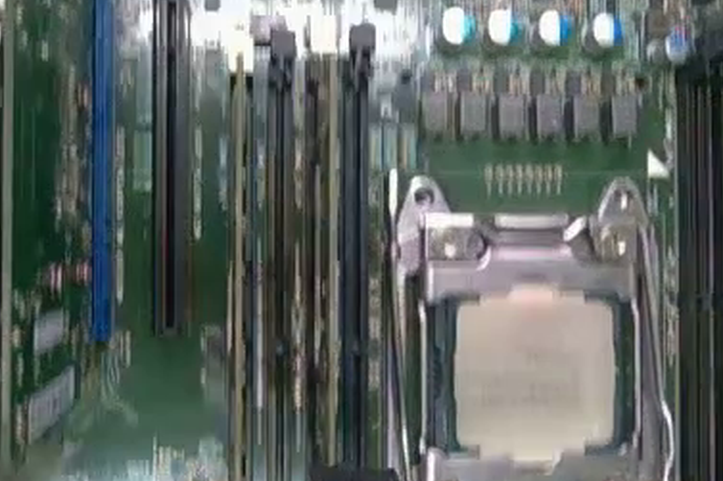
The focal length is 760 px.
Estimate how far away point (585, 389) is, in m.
0.201
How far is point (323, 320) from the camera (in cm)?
20.3
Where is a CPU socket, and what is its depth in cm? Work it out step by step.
Location: (526, 313)
Edges: (399, 354), (659, 351)
Apparent size = √((659 − 399)² + (354 − 351)²) = 260 px
True size ≈ 7.3 cm
Depth = focal length × true size ÷ apparent size = 760 × 7.3 ÷ 260 = 21.3 cm
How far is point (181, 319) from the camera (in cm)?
20.0
